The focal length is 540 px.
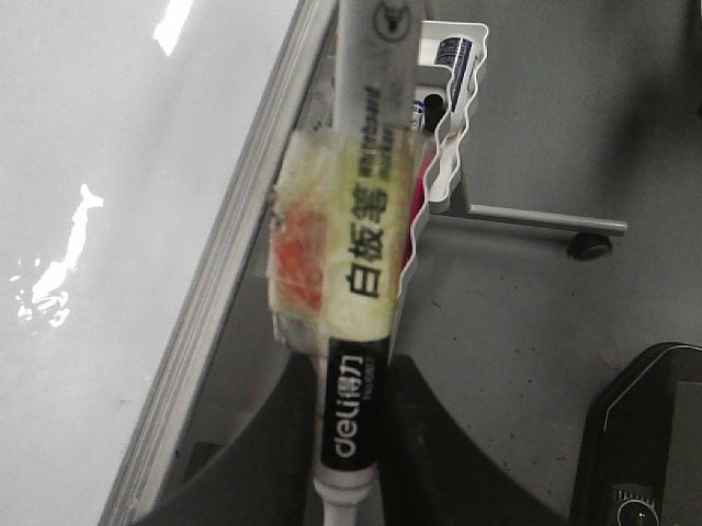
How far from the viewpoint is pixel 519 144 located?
1.185m

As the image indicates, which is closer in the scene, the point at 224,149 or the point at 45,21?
the point at 45,21

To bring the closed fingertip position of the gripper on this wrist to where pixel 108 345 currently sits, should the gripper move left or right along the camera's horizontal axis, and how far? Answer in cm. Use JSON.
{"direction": "left", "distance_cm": 9.3}

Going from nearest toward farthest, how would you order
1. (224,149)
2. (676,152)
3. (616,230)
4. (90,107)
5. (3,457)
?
1. (3,457)
2. (90,107)
3. (224,149)
4. (616,230)
5. (676,152)

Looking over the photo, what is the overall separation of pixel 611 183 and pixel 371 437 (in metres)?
1.138

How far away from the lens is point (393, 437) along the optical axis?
9.2 cm

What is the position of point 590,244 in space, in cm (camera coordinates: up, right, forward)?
(-0.7, 46.7, 106.4)

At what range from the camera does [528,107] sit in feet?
3.974

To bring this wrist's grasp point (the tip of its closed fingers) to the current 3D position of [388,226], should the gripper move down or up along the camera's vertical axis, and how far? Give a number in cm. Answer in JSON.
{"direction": "up", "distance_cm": 3.6}

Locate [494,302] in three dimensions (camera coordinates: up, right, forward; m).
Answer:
(-0.122, 0.282, 1.072)

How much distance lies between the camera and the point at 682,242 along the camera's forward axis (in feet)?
3.369

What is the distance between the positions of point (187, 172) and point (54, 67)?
0.201ft

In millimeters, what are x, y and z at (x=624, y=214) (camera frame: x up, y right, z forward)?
(53, 537, 1072)

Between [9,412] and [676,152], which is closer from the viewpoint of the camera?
[9,412]

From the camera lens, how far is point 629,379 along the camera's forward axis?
0.913 meters

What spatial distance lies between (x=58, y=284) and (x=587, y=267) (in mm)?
1021

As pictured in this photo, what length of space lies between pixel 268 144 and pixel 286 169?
0.159 m

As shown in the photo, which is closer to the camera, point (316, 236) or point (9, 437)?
point (316, 236)

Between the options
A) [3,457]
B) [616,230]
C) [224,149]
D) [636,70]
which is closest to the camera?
[3,457]

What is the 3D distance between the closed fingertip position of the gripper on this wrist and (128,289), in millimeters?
133

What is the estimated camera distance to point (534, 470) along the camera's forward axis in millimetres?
943

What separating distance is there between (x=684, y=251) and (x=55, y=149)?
109.8cm

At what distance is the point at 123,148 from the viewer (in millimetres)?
218

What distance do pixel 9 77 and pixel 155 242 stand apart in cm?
7.8

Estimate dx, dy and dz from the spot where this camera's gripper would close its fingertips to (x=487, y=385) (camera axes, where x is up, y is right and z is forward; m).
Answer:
(-0.236, 0.254, 0.899)

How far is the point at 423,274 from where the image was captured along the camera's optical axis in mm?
1134

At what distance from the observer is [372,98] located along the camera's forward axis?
3.71 inches
